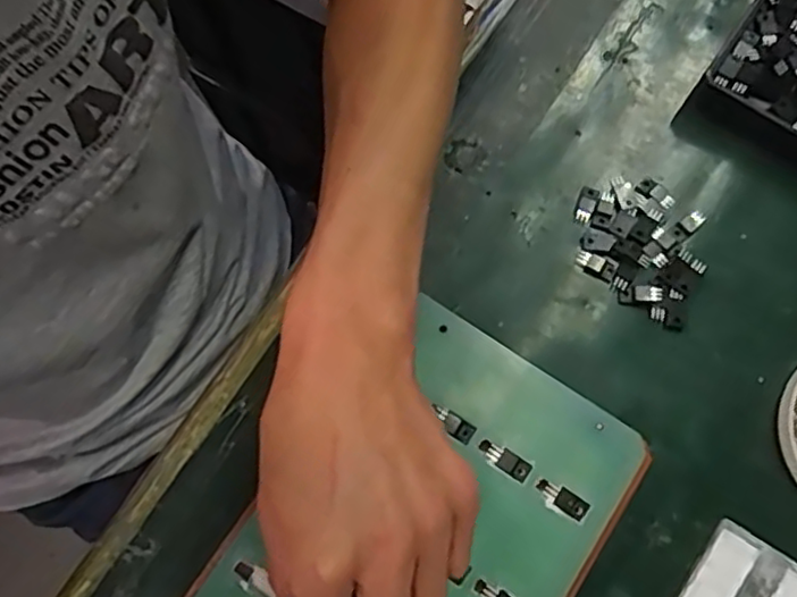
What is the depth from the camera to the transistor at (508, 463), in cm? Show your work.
Opposite edges: (480, 443), (528, 475)
Real span across the view ≈ 2.8 cm
Apparent span = √((528 - 480)² + (475 - 443)²) = 58 px
Focal length ≈ 710 px
Distance from the camera = focal length × real span / apparent span = 710 × 2.8 / 58 = 34.3 cm
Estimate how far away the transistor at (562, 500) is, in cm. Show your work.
Opposite edges: (537, 482), (585, 515)
Real span across the view ≈ 2.8 cm
Apparent span = √((585 - 537)² + (515 - 482)²) = 58 px
Distance from the camera = focal length × real span / apparent span = 710 × 2.8 / 58 = 34.3 cm
